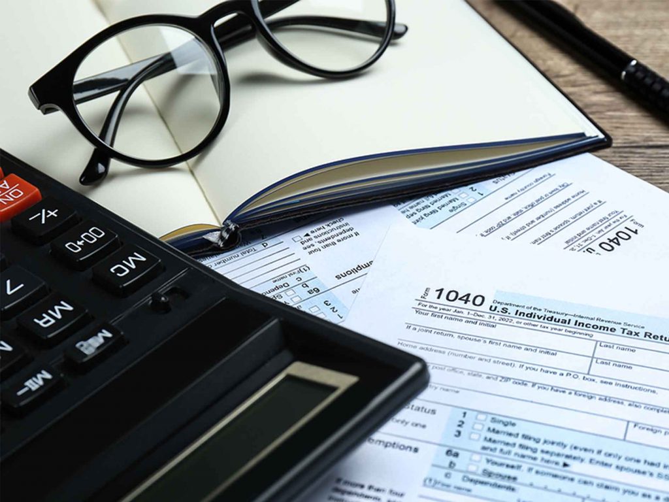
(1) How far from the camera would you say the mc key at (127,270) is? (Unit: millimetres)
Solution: 310mm
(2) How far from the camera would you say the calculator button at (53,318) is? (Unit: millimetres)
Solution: 297mm
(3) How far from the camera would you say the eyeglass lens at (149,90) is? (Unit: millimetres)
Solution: 416mm
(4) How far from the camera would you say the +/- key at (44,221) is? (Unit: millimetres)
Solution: 323mm
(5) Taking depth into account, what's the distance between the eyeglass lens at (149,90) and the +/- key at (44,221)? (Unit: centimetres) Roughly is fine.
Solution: 10cm
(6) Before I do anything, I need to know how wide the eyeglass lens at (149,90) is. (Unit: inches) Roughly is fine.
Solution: 2in
